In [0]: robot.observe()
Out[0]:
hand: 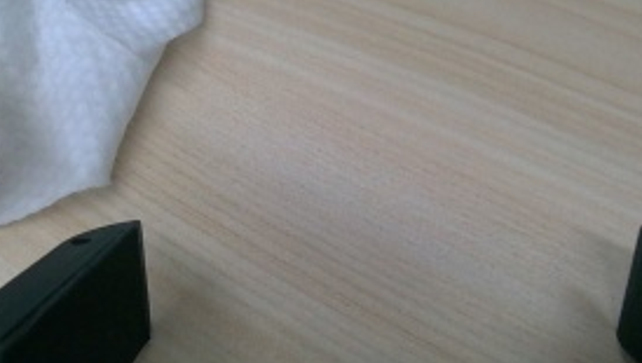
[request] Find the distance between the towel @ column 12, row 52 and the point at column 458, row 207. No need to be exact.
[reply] 10 cm
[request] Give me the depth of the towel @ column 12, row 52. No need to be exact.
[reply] 11 cm
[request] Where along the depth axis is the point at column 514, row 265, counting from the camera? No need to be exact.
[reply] 10 cm
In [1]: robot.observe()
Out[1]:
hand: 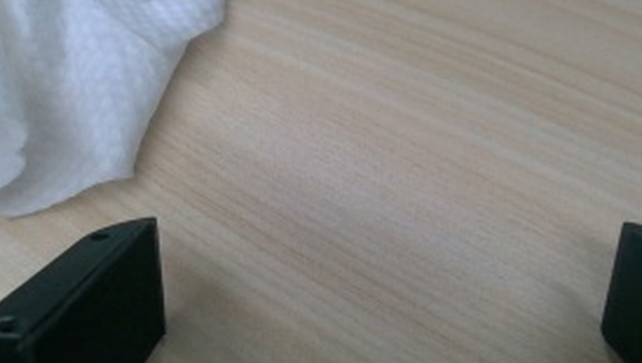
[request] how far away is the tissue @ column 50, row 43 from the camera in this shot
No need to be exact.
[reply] 12 cm
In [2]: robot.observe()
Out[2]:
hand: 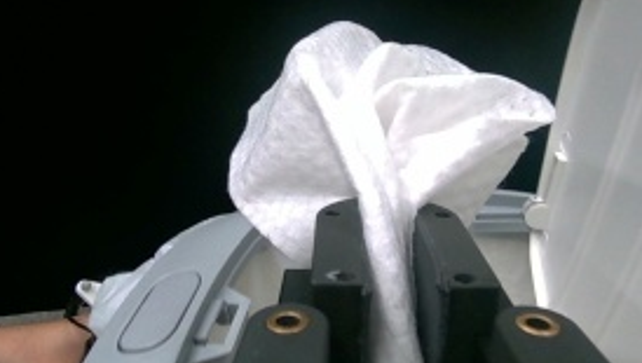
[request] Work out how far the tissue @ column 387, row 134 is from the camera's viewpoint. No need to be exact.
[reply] 12 cm
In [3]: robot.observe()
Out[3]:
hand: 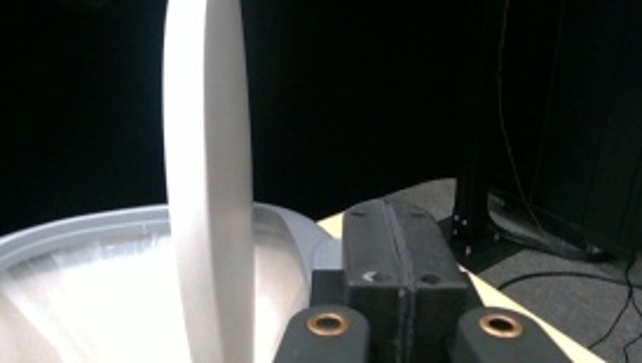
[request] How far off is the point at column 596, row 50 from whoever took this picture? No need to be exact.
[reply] 128 cm
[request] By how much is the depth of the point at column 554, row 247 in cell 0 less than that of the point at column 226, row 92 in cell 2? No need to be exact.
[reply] 100 cm
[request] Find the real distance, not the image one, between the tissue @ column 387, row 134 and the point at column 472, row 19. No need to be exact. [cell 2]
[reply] 110 cm
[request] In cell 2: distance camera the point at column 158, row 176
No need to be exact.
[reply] 118 cm
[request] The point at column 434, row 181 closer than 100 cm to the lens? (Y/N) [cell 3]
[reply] N
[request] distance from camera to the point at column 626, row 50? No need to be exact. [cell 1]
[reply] 13 cm
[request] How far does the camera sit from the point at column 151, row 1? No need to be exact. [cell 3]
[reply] 104 cm
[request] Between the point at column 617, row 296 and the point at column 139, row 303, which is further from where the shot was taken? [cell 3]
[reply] The point at column 617, row 296
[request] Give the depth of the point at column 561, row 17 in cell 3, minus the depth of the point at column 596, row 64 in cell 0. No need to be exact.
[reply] 118 cm
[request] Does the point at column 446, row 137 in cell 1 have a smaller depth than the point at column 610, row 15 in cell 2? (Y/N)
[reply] Y
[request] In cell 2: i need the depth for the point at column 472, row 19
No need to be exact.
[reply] 112 cm
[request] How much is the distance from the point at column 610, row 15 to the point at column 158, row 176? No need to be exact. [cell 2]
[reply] 110 cm
